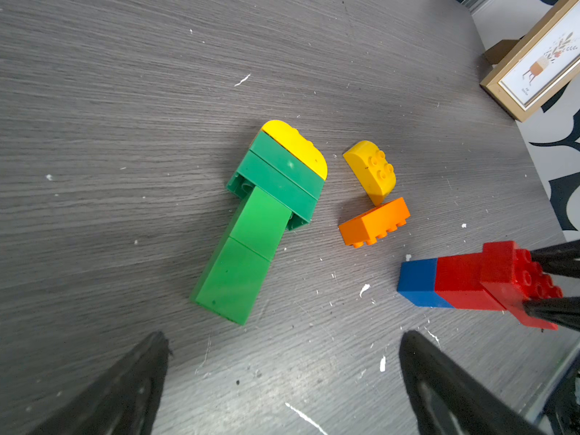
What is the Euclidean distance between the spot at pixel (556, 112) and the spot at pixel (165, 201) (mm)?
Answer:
About 835 millimetres.
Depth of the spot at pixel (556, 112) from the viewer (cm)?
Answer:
About 57.5 centimetres.
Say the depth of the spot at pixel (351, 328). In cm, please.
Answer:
About 21.1 centimetres.
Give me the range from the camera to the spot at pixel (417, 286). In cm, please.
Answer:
About 23.2 centimetres.
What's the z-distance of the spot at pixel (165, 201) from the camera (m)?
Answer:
About 0.161 metres.
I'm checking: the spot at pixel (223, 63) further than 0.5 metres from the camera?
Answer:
No.
